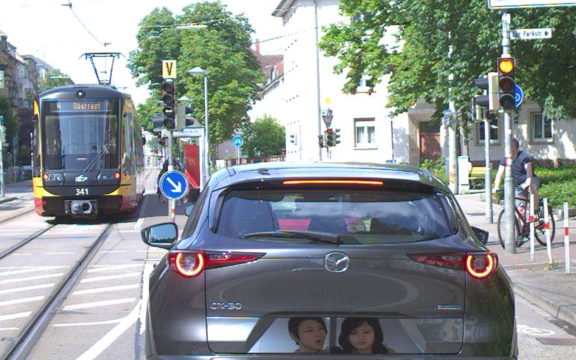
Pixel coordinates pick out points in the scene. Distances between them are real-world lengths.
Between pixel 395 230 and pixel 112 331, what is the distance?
7.65 metres

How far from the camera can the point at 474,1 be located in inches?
1916

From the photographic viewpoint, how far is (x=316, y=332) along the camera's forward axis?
27.1ft

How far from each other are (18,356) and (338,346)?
6.36 metres

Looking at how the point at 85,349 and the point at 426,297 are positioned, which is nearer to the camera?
the point at 426,297

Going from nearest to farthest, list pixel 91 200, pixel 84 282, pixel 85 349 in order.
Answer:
pixel 85 349 < pixel 84 282 < pixel 91 200

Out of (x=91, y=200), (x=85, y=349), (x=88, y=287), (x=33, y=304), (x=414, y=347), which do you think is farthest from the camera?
(x=91, y=200)

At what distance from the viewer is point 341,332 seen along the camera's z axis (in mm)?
8251

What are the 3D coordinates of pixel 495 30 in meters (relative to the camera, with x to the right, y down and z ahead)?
(5.80, -4.16, 50.29)

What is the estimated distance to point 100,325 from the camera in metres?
16.6

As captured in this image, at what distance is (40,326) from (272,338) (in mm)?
8812

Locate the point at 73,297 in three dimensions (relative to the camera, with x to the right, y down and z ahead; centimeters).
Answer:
(-235, 129, 1979)

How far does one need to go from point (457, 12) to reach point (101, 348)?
34.0 meters

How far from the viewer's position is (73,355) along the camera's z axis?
14.3 meters

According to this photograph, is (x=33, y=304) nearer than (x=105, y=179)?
Yes

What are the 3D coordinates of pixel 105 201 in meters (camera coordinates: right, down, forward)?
(-4.46, 0.53, 43.91)

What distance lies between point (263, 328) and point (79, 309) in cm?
1043

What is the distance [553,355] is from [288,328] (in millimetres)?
7050

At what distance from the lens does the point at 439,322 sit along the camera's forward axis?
26.8 ft

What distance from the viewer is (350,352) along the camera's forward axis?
819 cm

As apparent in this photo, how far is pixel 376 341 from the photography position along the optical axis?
26.8ft

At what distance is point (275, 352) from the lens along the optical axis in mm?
8134
